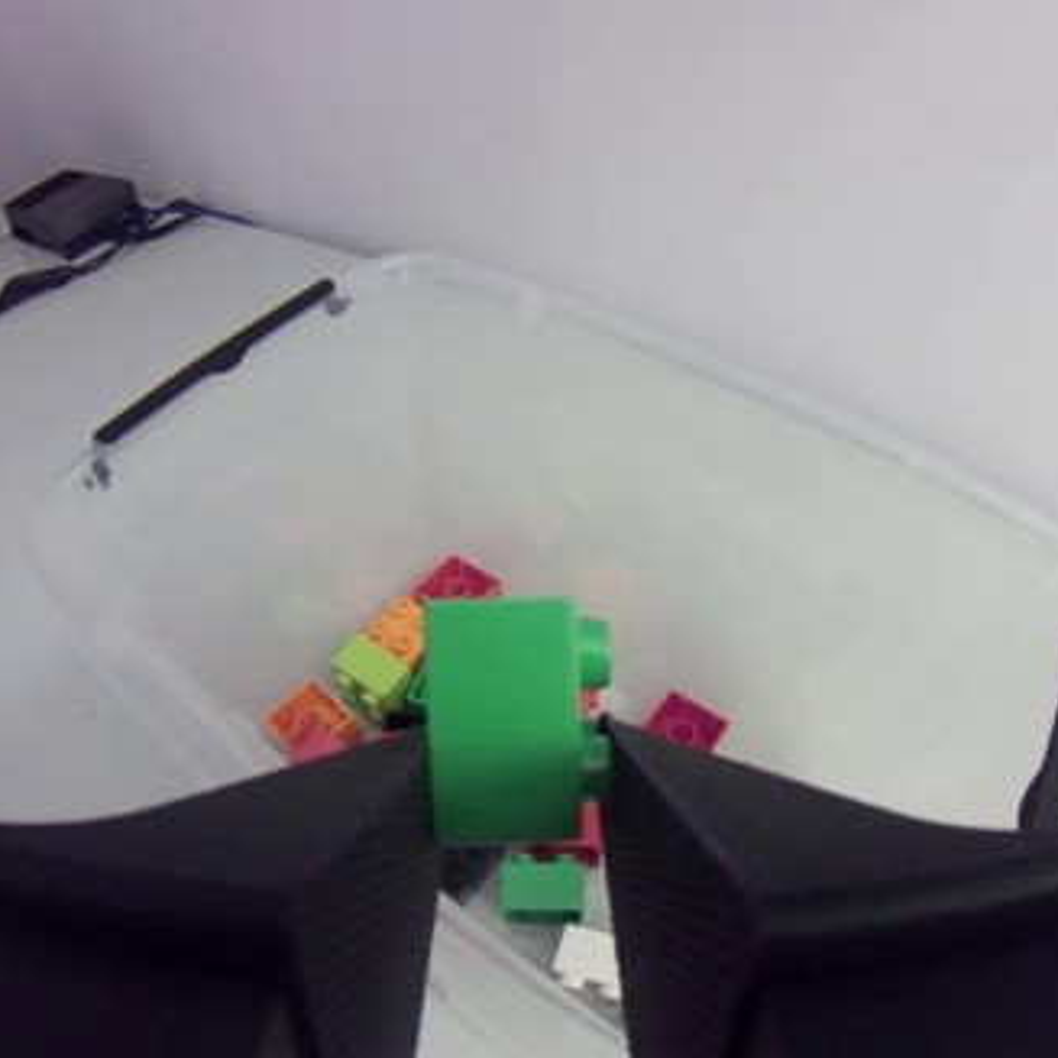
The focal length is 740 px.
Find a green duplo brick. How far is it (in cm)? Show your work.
Location: (503, 719)
Edge pixels: (509, 596), (509, 846)
Span in pixels = 846 - 596 = 250 px
True span ≈ 3.3 cm
Depth = focal length · true span / span in pixels = 740 · 3.3 / 250 = 9.8 cm
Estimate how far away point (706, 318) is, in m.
0.486
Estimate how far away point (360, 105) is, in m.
0.526
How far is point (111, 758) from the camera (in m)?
0.323
